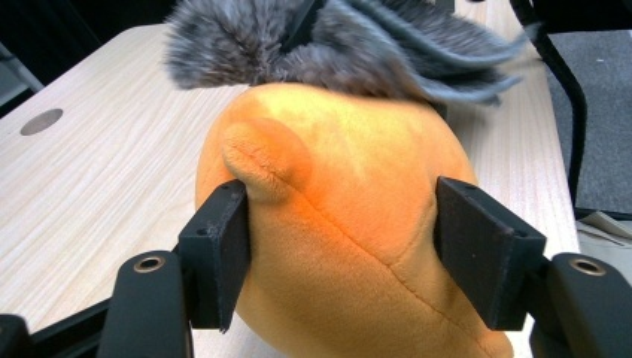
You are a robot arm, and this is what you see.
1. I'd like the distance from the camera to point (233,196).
8.3 cm
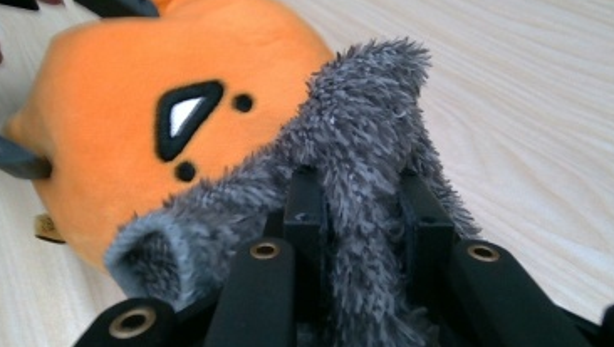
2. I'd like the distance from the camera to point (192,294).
8.8 cm
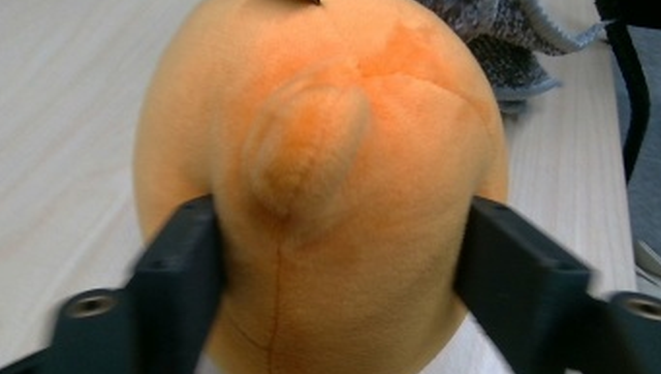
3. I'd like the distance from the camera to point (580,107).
24.3 cm
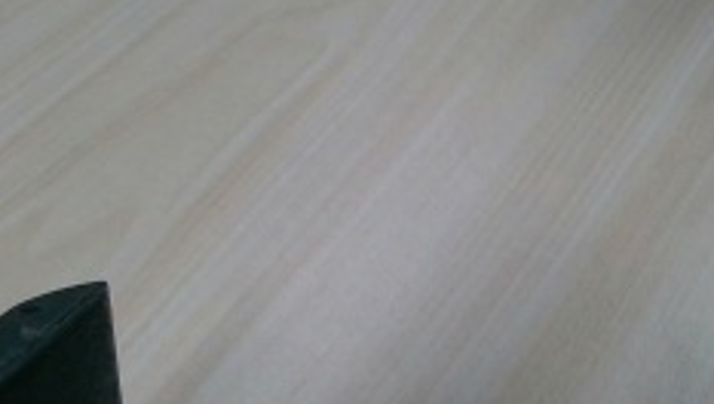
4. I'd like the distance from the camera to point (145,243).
16.0 cm
